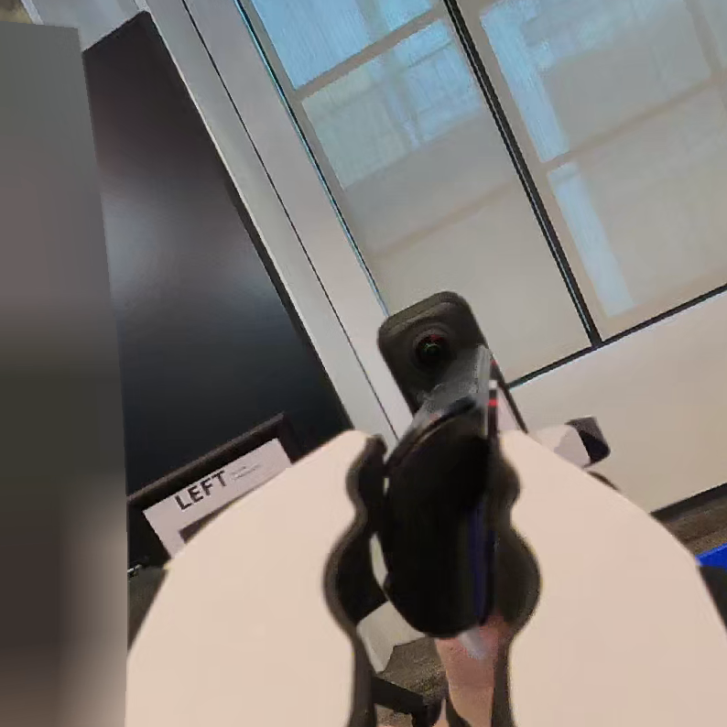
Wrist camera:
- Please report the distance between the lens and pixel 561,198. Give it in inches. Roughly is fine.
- Roughly 115 inches.
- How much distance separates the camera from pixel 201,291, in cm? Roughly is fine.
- Depth: 160 centimetres.
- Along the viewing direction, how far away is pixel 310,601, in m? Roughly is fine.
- Depth: 0.09 metres.
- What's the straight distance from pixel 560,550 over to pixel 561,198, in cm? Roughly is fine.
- My estimate is 299 centimetres.
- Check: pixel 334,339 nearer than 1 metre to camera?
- No.
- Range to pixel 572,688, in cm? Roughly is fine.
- That's 7 centimetres.
